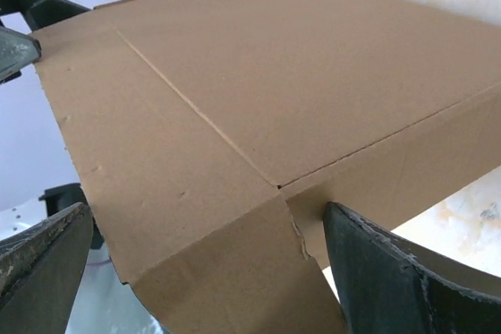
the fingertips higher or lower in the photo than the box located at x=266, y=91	lower
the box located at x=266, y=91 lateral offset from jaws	right by 2.7 centimeters
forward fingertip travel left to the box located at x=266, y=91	6.1 centimeters
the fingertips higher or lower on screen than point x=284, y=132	lower
